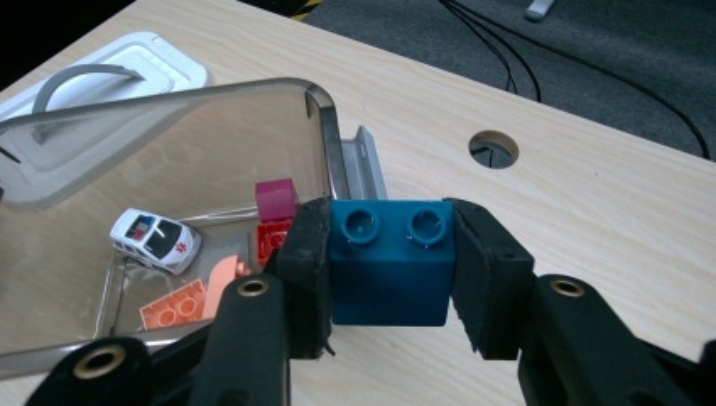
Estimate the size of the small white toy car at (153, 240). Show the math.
Actual size: about 6.7 cm
Edge pixels: (115, 224), (193, 257)
Apparent size = sqrt((193 - 115)^2 + (257 - 224)^2) = 85 px
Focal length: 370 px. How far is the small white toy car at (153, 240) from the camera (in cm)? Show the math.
Distance = focal length * actual size / apparent size = 370 * 6.7 / 85 = 29.2 cm
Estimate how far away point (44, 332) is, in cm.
29.6
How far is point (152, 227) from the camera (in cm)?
29.4
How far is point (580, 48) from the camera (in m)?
1.384
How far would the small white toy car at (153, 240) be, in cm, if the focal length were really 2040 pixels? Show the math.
Distance = focal length * actual size / apparent size = 2040 * 6.7 / 85 = 160.8 cm
